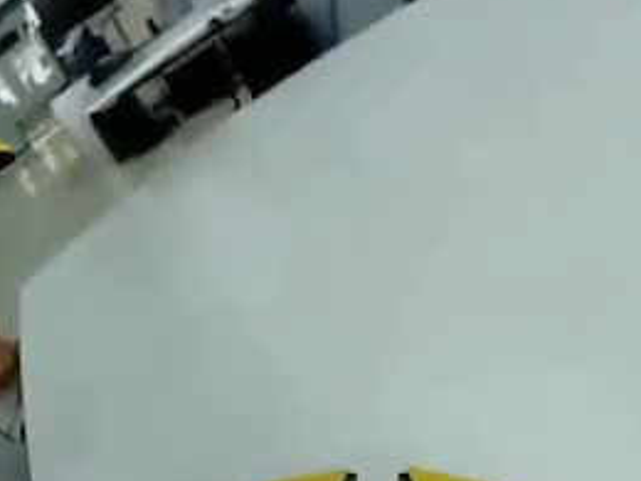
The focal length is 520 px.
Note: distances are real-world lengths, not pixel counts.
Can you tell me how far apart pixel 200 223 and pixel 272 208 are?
7.5 centimetres

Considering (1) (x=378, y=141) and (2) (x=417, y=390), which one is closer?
(2) (x=417, y=390)

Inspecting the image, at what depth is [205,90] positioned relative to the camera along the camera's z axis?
3621 millimetres

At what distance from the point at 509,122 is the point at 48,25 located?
374.4cm

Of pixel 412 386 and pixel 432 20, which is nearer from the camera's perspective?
pixel 412 386

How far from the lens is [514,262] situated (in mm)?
234

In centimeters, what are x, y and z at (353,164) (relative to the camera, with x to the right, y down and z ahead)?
(2.4, -5.7, 38.3)

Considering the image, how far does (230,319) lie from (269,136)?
0.837ft

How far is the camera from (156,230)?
45.6 cm

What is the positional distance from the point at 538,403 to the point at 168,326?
0.23m

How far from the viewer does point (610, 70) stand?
32.4 centimetres

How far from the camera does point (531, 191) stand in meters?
0.27

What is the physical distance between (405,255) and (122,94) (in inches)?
19.58

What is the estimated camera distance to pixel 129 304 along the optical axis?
0.37m

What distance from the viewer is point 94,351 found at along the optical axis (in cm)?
34.6

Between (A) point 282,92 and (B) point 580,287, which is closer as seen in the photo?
(B) point 580,287

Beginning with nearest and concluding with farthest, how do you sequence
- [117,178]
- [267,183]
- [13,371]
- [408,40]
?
1. [267,183]
2. [408,40]
3. [13,371]
4. [117,178]

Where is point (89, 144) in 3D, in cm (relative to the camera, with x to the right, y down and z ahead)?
(-173.6, -69.0, 357.9)

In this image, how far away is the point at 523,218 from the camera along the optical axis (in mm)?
252

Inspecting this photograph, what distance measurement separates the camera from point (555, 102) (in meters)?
0.32

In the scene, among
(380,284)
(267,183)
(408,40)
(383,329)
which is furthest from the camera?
(408,40)

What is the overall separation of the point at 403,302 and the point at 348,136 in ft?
0.69

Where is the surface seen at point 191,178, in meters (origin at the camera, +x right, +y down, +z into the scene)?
(-0.133, -0.062, 0.521)
